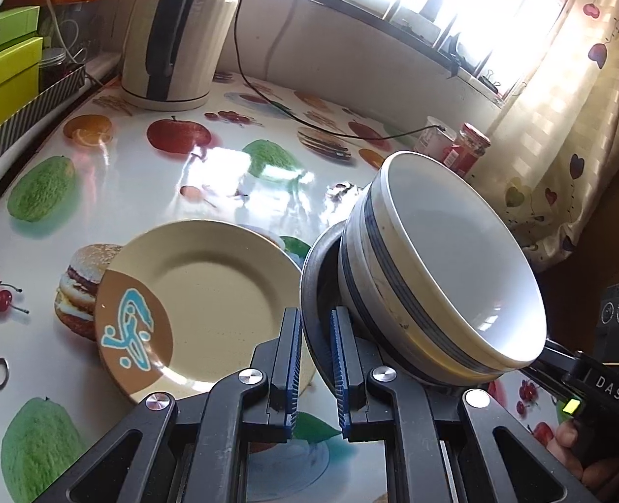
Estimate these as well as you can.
Input: Can you see the kettle?
Output: Yes
Input: The spot at pixel (399, 356) is how far from the camera (centimeters)?
Output: 9.4
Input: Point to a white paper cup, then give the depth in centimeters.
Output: No white paper cup visible
Input: How far is the spot at pixel (66, 352) from where the picture was taken (centimeters)?
Output: 14.3
